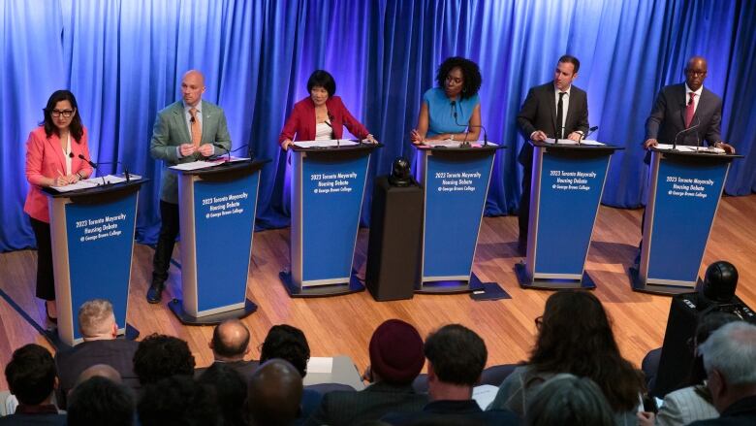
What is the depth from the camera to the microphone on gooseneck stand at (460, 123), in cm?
667.6
